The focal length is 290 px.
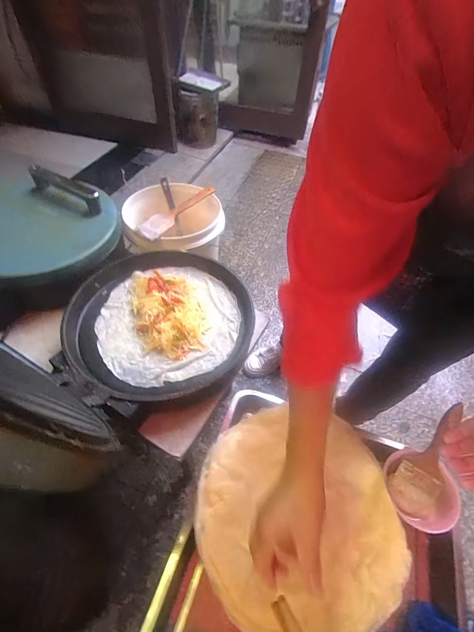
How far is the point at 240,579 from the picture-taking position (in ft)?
1.280

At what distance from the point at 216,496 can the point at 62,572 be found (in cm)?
56.7

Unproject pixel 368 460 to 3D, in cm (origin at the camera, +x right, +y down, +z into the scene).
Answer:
(21.5, 23.6, 48.3)

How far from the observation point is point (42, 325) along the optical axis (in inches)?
23.99

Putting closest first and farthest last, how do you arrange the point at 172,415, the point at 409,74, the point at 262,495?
the point at 409,74 < the point at 262,495 < the point at 172,415

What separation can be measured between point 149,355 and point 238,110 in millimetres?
2341

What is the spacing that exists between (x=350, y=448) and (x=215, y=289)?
40.1 centimetres

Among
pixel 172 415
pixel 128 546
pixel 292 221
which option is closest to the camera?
pixel 292 221

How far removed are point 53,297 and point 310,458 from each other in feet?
1.974

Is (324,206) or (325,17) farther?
(325,17)

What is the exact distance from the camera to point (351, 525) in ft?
1.464

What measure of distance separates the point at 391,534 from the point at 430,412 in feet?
3.020

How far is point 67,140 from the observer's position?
2.118m

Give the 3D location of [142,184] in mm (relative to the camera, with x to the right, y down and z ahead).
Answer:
(-604, -838, 1874)

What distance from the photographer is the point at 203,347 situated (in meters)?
0.554

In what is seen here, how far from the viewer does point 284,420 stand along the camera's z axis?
1.672 ft

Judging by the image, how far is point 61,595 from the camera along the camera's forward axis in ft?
2.201

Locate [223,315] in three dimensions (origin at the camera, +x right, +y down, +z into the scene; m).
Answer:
(-0.028, -0.001, 0.606)

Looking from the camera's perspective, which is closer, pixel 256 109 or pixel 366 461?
pixel 366 461

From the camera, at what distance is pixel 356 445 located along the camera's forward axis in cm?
49.4

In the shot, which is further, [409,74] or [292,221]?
[292,221]

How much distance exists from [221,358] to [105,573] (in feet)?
2.112

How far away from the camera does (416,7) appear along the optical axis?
0.120m
